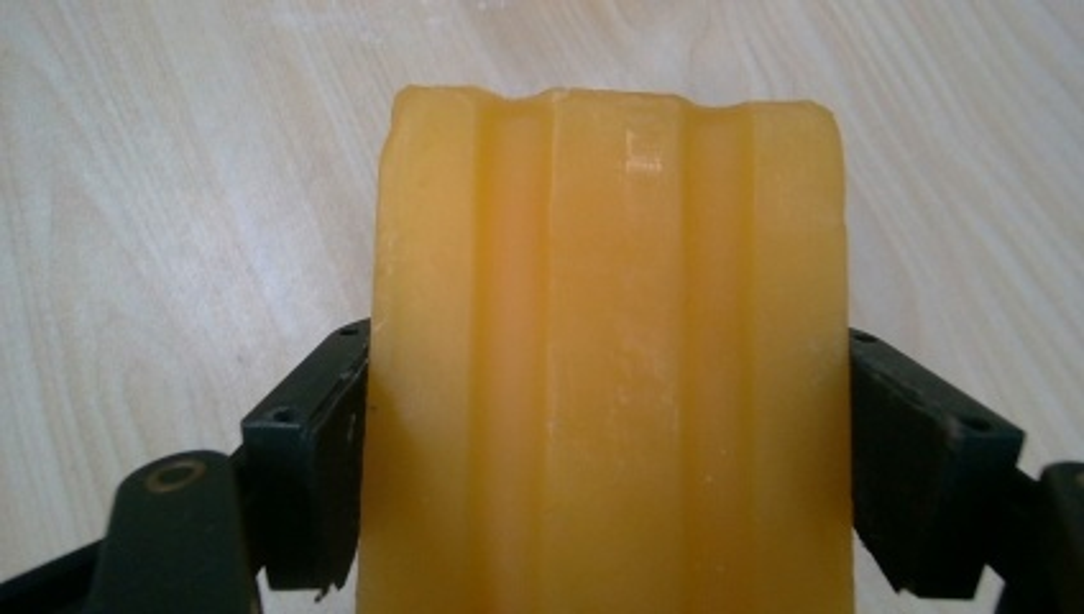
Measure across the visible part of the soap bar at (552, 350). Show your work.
Physical size: about 6.4 cm
Opposite edges: (371, 350), (844, 350)
Size in pixels = 844 - 371 = 473 px
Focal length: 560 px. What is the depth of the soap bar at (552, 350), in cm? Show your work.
Depth = focal length * physical size / size in pixels = 560 * 6.4 / 473 = 7.6 cm
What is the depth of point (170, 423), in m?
0.14
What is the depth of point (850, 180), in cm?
16.0
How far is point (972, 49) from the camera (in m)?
0.17
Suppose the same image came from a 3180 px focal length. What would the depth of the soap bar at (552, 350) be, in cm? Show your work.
Depth = focal length * physical size / size in pixels = 3180 * 6.4 / 473 = 43.0 cm
